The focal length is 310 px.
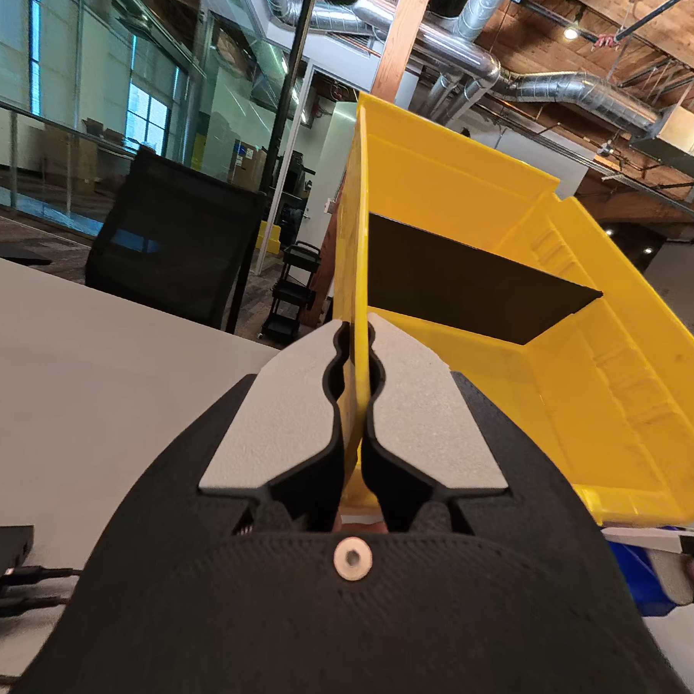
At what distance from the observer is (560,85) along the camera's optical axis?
2.67 meters

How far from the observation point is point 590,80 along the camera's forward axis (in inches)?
100.89

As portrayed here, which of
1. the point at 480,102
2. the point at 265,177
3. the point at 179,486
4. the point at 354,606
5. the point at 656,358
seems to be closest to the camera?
the point at 354,606

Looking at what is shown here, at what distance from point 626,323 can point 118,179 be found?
5.82 metres

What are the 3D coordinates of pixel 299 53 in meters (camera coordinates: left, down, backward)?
(0.208, -1.298, -1.371)

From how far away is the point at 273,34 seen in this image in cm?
322.3

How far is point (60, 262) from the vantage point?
92.38 inches

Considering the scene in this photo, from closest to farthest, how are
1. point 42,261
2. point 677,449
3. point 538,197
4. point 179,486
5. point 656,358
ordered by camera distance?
point 179,486
point 677,449
point 656,358
point 538,197
point 42,261

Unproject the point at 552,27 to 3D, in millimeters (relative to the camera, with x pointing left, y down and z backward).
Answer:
(-2051, -3178, -3012)

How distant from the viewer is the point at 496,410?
80 mm

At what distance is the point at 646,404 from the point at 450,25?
11.936ft

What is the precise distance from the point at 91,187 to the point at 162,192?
15.291 feet

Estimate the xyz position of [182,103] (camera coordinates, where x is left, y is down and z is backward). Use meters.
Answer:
(2.381, -3.522, -4.546)

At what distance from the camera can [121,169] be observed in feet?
14.20

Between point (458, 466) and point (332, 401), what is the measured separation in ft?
0.11

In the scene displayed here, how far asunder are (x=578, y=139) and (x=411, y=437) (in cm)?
558.9

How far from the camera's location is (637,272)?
8.40 inches

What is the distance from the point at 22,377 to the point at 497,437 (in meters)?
0.56

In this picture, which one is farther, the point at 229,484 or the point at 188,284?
the point at 188,284

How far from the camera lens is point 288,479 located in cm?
6.5

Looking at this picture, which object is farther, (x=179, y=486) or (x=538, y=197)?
(x=538, y=197)

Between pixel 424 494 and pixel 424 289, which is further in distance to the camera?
pixel 424 289

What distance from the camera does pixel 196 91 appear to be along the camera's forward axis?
4.26 metres
